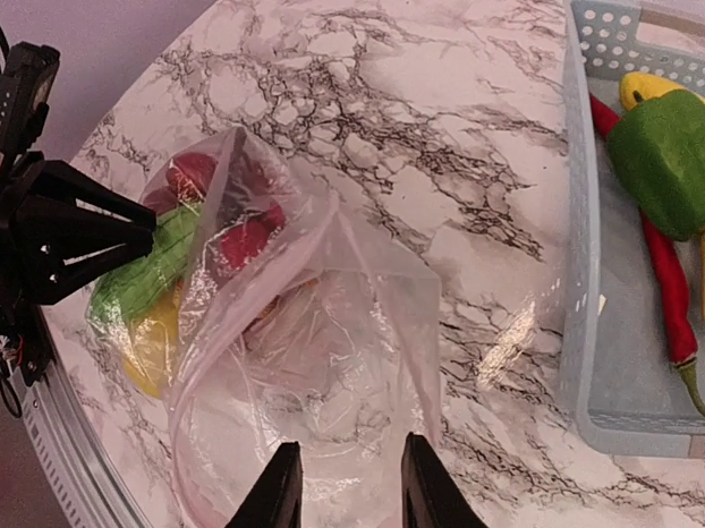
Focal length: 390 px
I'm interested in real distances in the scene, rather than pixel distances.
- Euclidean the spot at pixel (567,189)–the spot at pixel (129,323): 32 centimetres
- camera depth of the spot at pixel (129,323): 22 centimetres
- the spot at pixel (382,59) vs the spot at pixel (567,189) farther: the spot at pixel (382,59)
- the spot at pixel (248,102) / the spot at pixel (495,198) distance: 26 centimetres
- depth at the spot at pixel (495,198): 27 centimetres
